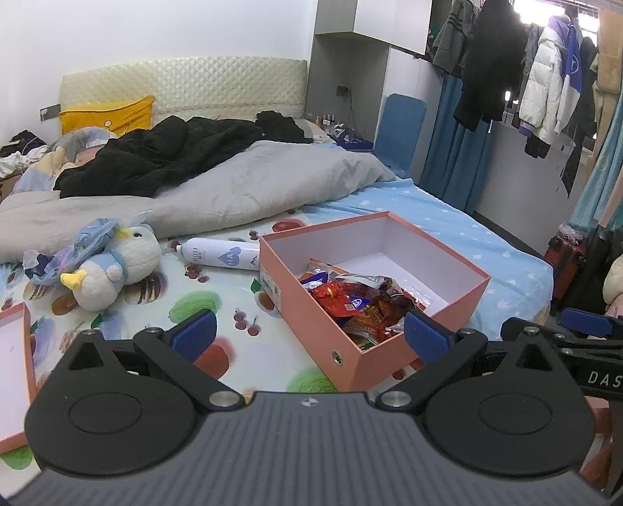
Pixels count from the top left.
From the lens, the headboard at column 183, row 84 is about 160 cm away.
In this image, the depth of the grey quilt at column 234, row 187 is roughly 81 cm.
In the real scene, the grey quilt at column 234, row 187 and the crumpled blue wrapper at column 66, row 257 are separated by 51 cm, point to point.
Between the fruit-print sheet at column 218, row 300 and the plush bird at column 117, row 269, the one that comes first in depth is the plush bird.
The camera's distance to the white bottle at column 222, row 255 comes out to 60 cm.
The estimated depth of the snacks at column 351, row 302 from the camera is 48 cm.
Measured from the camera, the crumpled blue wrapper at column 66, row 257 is 42 cm away.
